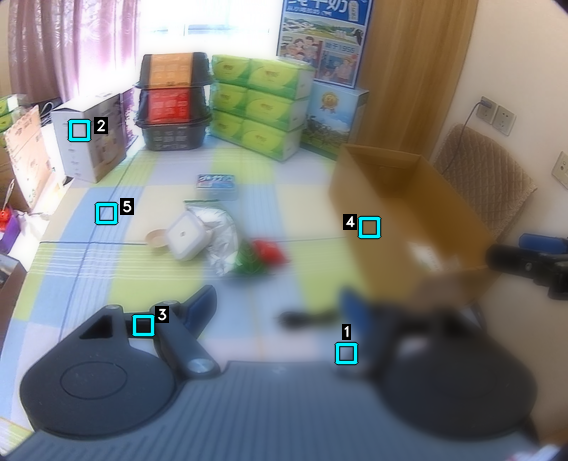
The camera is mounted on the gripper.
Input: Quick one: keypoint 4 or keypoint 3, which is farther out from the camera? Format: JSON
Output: {"estimate": "keypoint 4"}
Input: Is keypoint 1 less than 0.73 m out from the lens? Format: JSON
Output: {"estimate": true}
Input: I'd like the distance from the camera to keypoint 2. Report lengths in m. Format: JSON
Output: {"estimate_m": 0.415}
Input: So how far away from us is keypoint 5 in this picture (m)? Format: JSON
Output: {"estimate_m": 0.445}
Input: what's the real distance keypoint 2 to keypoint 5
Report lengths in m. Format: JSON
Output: {"estimate_m": 0.194}
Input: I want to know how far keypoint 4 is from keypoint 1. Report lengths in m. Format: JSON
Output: {"estimate_m": 0.195}
